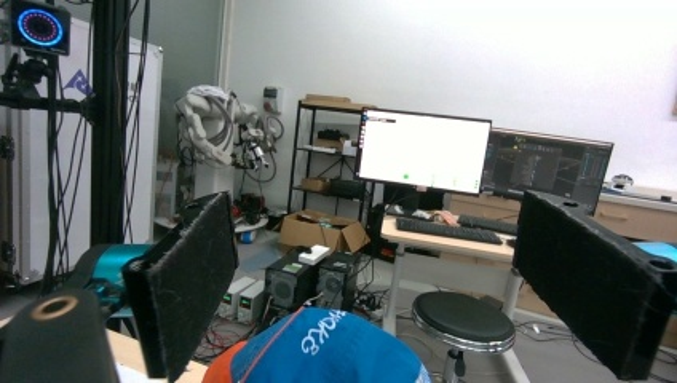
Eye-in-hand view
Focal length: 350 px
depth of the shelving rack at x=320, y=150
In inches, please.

124.1 inches.

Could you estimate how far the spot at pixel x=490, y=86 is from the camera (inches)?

110.8 inches.

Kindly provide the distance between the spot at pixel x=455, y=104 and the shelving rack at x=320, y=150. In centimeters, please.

About 123.4 centimeters.

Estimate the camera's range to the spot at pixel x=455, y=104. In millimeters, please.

Somewhere near 2923 millimeters.

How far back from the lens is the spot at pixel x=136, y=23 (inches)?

The spot at pixel x=136, y=23 sits about 93.8 inches away.

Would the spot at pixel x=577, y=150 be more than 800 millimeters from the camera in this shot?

yes

